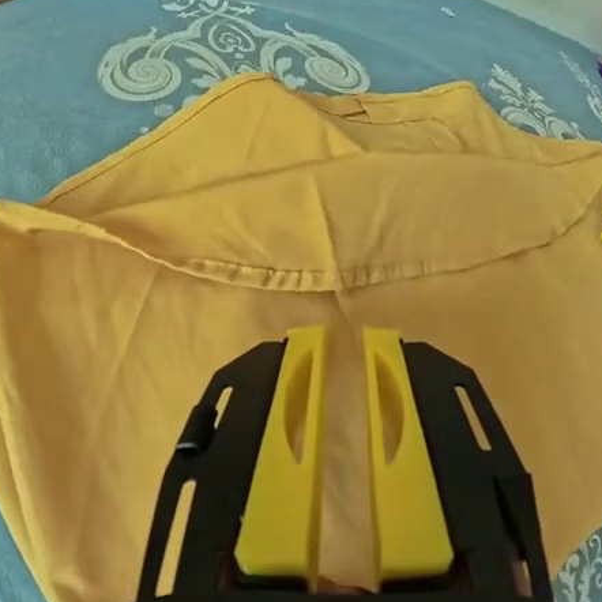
**Question:** If I'm looking through this camera, how far away is the yellow t-shirt seen at 298,225?
**Answer:** Approximately 23.0 centimetres.

**Question:** Estimate the camera's range to the spot at pixel 175,53.
**Answer:** Approximately 31.8 centimetres.

**Question:** Given the spot at pixel 165,241 and the spot at pixel 406,64, return the one farther from the camera.
**Answer:** The spot at pixel 406,64.

